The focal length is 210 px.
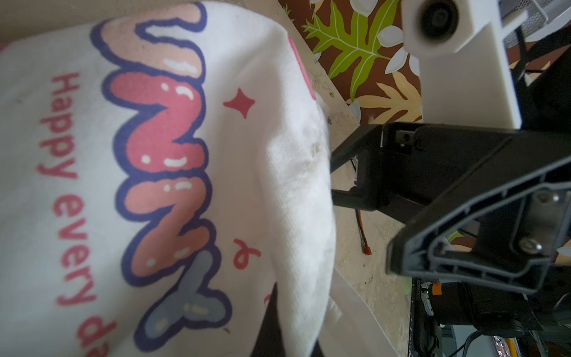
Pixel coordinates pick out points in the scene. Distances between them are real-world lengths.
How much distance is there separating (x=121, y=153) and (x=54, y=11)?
0.22 metres

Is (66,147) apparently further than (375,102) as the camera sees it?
No

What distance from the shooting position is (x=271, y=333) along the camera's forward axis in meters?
0.07

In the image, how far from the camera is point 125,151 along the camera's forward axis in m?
0.07

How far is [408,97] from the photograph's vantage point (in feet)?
1.74

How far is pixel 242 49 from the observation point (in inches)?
3.79

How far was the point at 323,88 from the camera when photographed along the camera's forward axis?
48.6 cm

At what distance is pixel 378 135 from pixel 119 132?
0.15m

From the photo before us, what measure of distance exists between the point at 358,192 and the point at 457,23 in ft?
0.36

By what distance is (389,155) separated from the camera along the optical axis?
0.525 feet

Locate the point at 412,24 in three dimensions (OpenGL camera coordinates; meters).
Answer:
(0.073, 0.083, -0.119)

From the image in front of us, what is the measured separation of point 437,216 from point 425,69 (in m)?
0.11

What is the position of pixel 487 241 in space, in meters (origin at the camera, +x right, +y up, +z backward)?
(0.096, -0.028, -0.100)

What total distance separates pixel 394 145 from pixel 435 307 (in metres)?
0.38

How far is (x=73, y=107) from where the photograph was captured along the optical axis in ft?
0.23

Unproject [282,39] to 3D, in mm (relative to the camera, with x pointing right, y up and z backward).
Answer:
(-2, 61, -98)

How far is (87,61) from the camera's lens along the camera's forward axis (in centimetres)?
7.2

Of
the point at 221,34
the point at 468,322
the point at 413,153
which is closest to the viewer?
the point at 221,34

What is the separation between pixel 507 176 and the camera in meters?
0.08

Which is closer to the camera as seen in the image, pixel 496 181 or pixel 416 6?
pixel 496 181

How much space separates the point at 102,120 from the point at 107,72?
0.02m

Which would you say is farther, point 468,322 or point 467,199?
point 468,322

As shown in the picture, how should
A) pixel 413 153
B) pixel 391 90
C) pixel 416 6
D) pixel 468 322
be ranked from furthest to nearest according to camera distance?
pixel 391 90, pixel 468 322, pixel 413 153, pixel 416 6
